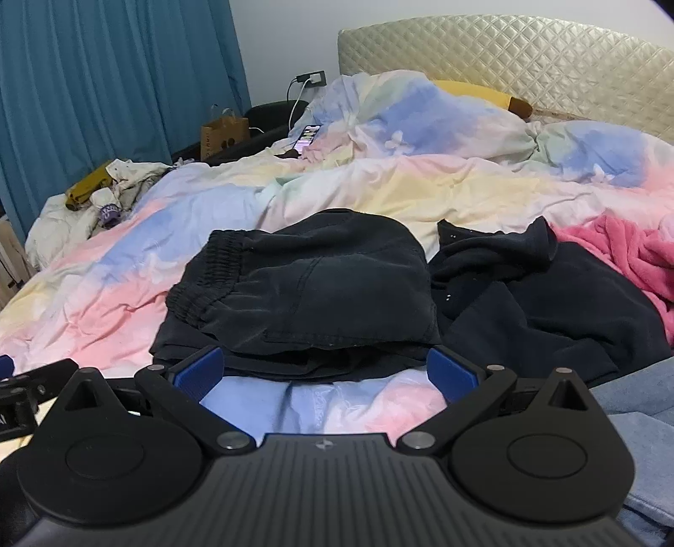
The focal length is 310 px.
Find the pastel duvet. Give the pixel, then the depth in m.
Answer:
[105, 295], 0.481 m

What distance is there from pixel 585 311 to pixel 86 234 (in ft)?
5.21

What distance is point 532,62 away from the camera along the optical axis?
0.66 metres

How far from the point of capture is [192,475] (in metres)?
0.04

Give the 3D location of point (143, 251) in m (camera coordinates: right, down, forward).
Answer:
(-0.345, -0.040, 0.525)

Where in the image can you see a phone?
(308, 137)

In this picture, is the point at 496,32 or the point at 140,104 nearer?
the point at 496,32

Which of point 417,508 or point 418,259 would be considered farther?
point 418,259

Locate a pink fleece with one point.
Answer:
(624, 257)

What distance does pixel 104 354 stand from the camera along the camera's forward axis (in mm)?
401

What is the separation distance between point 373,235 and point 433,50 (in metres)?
1.00

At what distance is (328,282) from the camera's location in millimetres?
266

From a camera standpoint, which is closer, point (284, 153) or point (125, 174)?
point (284, 153)

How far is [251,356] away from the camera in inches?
10.76

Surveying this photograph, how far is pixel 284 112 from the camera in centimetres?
158.4

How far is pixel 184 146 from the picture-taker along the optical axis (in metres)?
1.77

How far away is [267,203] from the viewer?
1.752 ft

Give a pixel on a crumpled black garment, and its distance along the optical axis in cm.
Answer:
[535, 303], 27.5 cm

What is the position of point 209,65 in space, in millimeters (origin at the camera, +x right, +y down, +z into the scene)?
(-764, -1368, 1632)

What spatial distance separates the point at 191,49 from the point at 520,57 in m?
1.85

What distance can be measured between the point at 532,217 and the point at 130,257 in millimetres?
697
